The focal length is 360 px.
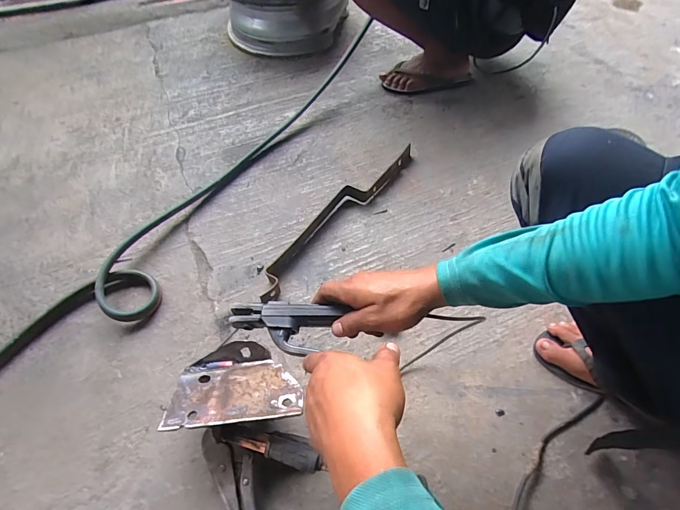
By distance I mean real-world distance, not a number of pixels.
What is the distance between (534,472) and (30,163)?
121.8cm

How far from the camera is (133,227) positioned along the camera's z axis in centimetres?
77.9

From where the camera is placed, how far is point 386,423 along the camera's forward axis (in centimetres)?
24.3

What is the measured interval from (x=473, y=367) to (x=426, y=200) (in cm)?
35.9

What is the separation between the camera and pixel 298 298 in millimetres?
681

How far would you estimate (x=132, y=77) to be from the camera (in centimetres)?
106.6

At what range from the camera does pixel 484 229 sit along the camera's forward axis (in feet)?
2.455

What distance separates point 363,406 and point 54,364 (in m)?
0.629

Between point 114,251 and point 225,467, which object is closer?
point 225,467

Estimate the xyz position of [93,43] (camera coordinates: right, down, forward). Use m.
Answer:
(-0.795, -0.684, 1.173)

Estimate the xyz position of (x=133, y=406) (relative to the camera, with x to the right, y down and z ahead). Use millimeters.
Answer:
(-329, 241, 581)

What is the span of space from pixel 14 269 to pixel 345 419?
82.4cm

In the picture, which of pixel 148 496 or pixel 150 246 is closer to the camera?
pixel 148 496

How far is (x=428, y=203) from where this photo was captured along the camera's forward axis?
785mm

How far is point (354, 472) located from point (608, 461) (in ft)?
1.666

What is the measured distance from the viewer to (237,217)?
2.579ft

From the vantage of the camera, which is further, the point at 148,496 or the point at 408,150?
the point at 408,150

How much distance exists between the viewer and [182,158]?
0.885m

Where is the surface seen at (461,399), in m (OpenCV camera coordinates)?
(0.189, 0.224, 0.565)

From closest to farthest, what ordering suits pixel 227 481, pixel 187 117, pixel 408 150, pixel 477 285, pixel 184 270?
1. pixel 477 285
2. pixel 227 481
3. pixel 184 270
4. pixel 408 150
5. pixel 187 117

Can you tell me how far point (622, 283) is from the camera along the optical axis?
0.317 meters

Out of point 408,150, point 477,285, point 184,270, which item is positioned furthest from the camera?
point 408,150

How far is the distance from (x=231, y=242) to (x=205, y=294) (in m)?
0.122
